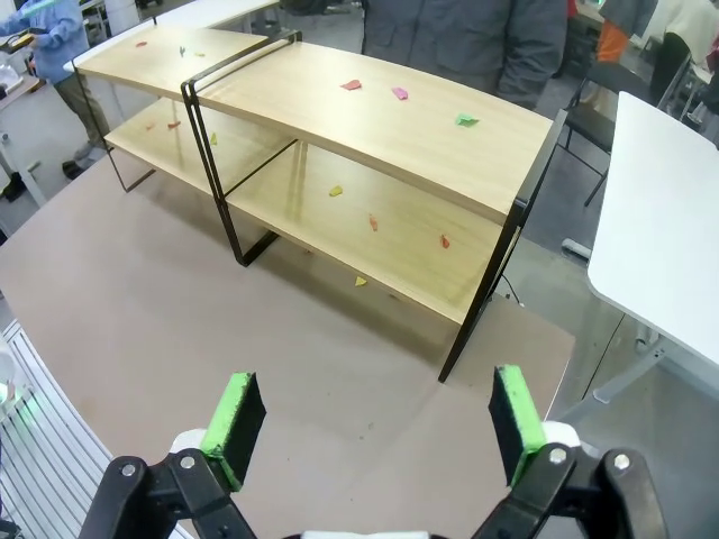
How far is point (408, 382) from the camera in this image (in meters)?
0.591

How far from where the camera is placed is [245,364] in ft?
1.979

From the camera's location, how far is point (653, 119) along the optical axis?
106.5 cm

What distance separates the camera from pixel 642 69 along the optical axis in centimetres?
299.3

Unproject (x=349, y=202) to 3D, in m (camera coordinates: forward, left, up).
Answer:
(0.584, 0.015, 0.109)

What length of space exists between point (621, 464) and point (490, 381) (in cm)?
54.6

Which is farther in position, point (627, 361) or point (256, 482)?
point (627, 361)

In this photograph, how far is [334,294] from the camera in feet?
2.239

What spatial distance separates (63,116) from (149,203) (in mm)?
2733

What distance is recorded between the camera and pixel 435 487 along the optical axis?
49.6 centimetres

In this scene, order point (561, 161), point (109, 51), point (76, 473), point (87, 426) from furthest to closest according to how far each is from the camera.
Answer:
point (561, 161) > point (109, 51) > point (87, 426) > point (76, 473)

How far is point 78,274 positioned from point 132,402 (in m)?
0.333

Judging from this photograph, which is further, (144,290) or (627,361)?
(627,361)

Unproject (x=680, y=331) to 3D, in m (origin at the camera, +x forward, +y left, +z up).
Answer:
(0.579, -0.592, -0.101)

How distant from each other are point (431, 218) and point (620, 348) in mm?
1299

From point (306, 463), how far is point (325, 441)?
41mm

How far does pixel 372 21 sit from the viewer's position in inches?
32.64

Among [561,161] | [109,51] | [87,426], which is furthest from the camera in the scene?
[561,161]

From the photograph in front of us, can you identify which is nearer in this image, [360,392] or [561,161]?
[360,392]

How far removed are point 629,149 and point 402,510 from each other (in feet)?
3.497

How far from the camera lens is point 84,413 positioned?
53.1 cm

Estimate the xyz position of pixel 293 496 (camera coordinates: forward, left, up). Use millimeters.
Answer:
(487, 90, -296)

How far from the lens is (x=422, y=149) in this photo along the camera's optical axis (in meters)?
0.371
